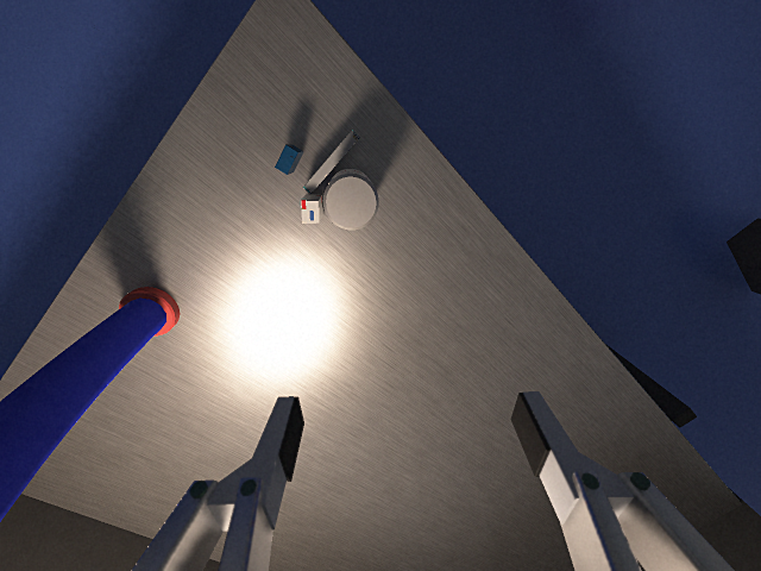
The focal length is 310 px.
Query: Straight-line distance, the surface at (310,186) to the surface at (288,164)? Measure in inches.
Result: 1.7 in
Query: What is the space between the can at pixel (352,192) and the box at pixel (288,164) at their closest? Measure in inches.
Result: 2.1 in
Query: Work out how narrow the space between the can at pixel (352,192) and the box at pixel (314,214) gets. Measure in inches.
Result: 0.4 in
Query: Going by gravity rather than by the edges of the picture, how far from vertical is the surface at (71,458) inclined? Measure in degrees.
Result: 90 degrees
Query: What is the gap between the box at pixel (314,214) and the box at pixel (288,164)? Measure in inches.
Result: 1.5 in
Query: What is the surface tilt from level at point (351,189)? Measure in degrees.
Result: 0 degrees
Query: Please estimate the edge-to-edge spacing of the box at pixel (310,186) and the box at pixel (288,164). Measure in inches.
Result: 1.0 in
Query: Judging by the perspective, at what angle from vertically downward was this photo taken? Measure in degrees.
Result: 24 degrees
